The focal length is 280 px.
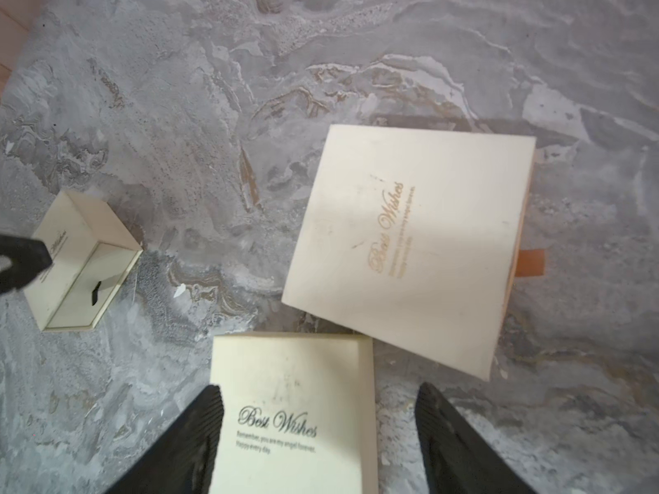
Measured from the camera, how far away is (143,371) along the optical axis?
206 mm

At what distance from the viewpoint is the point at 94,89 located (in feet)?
1.043

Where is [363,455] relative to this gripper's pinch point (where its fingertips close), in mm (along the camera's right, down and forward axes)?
(17, 35, 25)

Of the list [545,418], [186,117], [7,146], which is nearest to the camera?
[545,418]

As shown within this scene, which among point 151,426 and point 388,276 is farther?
point 151,426

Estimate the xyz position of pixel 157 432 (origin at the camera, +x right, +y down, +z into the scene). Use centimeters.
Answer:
(-12.1, 12.1, 19.0)

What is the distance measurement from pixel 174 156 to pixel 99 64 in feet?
0.686

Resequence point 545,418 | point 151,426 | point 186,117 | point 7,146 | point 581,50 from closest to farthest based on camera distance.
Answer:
point 545,418 < point 581,50 < point 151,426 < point 186,117 < point 7,146

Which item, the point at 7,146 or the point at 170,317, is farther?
the point at 7,146

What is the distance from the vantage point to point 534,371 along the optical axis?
13.0 cm

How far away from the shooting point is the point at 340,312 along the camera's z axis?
0.130 m

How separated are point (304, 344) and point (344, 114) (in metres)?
0.145

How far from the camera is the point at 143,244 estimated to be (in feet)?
0.770

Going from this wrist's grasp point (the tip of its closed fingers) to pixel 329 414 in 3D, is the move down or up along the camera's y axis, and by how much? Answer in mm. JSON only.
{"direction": "down", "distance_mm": 20}

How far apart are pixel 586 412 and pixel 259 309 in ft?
0.561

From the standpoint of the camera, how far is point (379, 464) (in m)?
0.144

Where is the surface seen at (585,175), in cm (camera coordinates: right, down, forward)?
(12.5, -3.2, 13.9)

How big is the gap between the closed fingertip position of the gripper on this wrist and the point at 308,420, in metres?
0.039

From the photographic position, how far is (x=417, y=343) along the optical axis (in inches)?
4.57

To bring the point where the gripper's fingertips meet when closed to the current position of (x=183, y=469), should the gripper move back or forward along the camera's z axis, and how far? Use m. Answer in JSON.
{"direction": "back", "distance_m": 0.026}

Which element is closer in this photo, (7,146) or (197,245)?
(197,245)

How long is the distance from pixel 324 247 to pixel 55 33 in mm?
563

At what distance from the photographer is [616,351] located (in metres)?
0.123

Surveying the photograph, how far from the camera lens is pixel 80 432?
0.702 ft

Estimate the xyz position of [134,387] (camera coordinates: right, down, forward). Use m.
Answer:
(-0.149, 0.100, 0.206)

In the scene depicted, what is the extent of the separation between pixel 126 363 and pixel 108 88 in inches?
11.39
